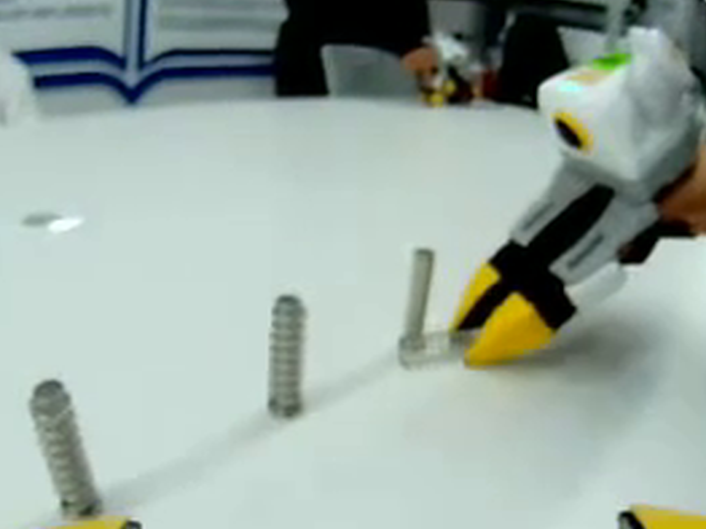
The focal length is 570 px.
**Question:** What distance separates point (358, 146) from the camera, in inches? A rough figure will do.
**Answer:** 34 inches

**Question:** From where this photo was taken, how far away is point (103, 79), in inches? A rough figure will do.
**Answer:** 80 inches

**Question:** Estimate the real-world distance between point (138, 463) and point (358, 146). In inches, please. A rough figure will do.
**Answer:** 27 inches

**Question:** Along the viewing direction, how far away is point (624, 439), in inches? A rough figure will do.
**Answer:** 10 inches

